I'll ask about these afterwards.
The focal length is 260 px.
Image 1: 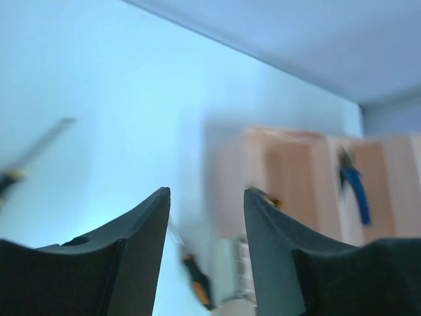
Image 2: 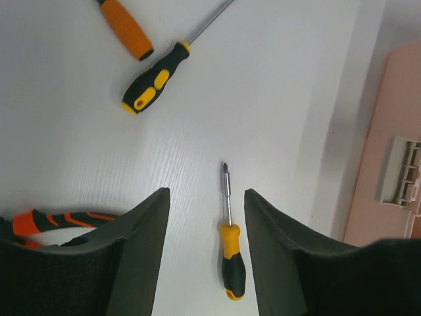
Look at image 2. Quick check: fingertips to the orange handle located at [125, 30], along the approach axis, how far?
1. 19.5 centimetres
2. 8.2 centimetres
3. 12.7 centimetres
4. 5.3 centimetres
1. 19.5 centimetres

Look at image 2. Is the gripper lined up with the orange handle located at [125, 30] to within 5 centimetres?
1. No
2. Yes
1. No

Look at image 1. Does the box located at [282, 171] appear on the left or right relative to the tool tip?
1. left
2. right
2. right

